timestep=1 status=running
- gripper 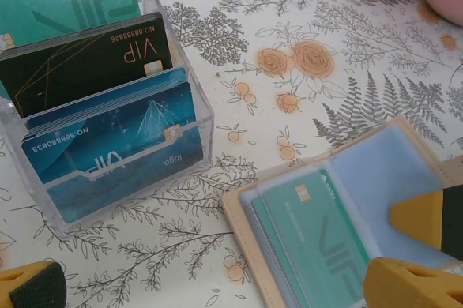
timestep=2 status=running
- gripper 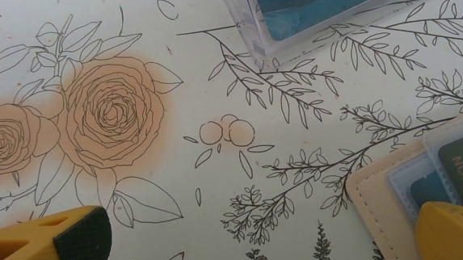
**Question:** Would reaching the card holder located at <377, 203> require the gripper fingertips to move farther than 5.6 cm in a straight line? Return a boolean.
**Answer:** false

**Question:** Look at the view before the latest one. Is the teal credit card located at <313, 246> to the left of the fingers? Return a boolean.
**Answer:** false

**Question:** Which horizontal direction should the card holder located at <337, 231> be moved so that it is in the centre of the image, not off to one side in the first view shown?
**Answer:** left

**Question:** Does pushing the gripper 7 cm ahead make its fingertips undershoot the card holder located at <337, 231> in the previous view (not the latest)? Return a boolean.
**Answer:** true

